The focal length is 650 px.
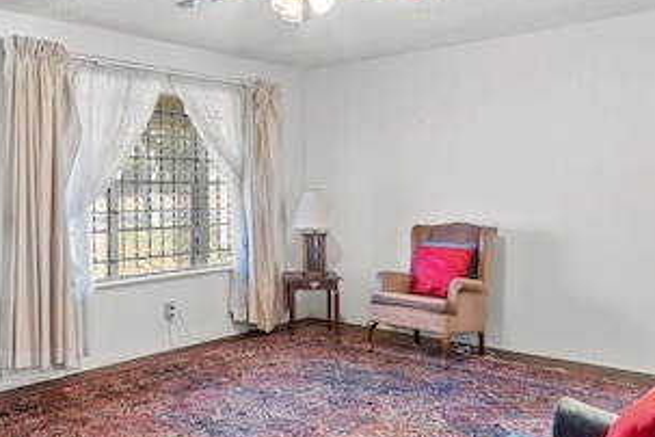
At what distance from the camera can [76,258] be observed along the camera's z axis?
4178 millimetres

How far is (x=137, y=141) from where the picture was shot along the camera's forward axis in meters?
4.66

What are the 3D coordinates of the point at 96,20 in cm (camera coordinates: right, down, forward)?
(-155, -134, 412)

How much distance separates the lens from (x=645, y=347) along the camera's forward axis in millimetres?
4854

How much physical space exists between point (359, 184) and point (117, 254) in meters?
2.32

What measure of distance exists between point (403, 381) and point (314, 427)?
1.02 metres

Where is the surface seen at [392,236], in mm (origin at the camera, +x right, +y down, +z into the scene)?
(509, 148, 5890)

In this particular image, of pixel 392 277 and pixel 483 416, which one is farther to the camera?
pixel 392 277

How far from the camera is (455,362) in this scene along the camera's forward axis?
4.91 metres

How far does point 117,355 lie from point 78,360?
0.49 meters

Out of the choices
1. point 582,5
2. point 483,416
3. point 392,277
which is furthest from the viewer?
point 392,277

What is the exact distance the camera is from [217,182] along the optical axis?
18.3ft

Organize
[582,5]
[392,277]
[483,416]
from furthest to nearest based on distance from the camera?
[392,277], [582,5], [483,416]

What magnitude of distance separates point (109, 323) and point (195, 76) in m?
2.05

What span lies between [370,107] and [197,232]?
190 cm

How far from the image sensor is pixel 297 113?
6.23 metres

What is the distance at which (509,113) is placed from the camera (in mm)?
5299

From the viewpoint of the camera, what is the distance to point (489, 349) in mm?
5345

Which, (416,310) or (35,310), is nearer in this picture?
(35,310)

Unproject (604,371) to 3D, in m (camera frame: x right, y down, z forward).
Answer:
(1.76, 0.99, 4.87)

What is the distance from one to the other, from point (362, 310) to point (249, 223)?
4.47 ft

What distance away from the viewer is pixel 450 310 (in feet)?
15.8

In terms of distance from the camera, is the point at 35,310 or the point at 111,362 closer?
the point at 35,310
